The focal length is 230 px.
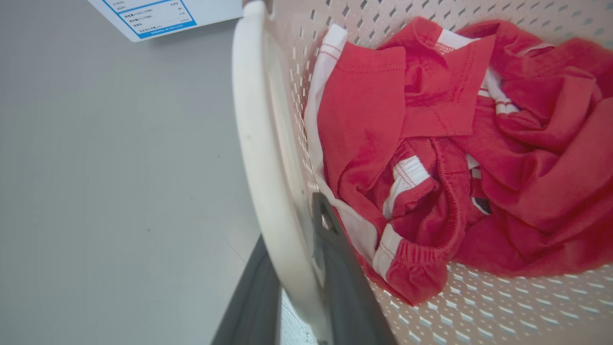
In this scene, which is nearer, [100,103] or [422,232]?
[422,232]

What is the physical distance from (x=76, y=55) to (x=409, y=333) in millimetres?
362

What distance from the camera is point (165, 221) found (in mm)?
214

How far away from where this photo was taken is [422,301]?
0.151 m

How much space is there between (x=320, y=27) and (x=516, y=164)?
0.527 feet

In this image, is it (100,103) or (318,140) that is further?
(100,103)

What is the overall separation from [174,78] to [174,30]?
0.151 feet

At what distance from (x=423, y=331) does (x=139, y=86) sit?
29.6 cm

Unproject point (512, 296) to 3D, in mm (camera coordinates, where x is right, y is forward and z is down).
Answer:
(129, 142, 71)

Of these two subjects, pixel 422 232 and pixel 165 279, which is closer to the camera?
pixel 422 232

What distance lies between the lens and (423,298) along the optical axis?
0.152m

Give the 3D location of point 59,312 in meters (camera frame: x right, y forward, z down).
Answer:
(-0.235, 0.210, 0.122)

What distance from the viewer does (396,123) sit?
161 mm

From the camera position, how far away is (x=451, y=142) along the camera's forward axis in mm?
176

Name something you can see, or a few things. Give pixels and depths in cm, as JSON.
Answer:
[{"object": "blue-bordered white sheet", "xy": [158, 14], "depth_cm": 20.3}]

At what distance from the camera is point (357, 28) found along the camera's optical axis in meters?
0.154

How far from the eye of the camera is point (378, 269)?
170 mm

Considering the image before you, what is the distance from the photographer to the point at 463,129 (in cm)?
16.7
